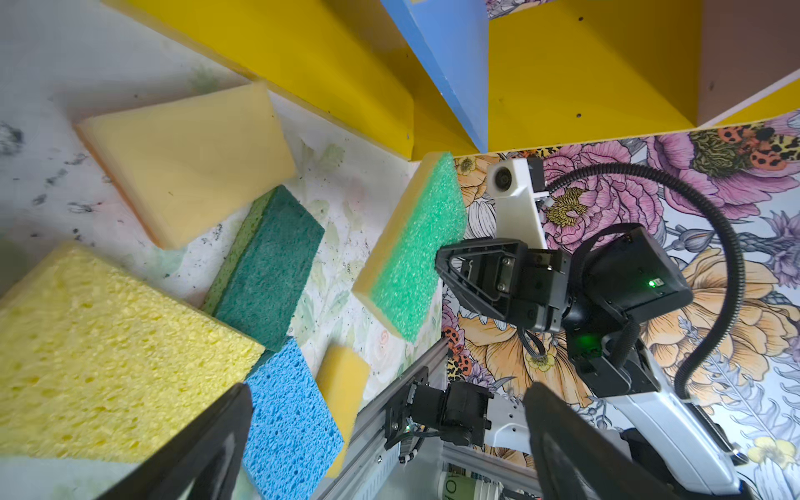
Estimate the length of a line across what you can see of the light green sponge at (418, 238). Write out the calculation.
True size ~ 12.6 cm
Edge pixels: (380, 321), (454, 161)
Size in pixels = sqrt((454 - 380)**2 + (321 - 161)**2) = 176 px
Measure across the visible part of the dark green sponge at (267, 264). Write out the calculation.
True size ~ 7.0 cm
Edge pixels: (231, 246), (305, 283)
Size in pixels = sqrt((305 - 231)**2 + (283 - 246)**2) = 83 px
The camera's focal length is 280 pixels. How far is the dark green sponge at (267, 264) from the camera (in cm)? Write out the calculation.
Depth = focal length * true size / size in pixels = 280 * 7.0 / 83 = 23.6 cm
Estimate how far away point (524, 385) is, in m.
0.753
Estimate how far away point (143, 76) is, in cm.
16.6
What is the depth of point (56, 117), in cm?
13.6
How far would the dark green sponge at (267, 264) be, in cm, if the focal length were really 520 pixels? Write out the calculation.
Depth = focal length * true size / size in pixels = 520 * 7.0 / 83 = 43.9 cm
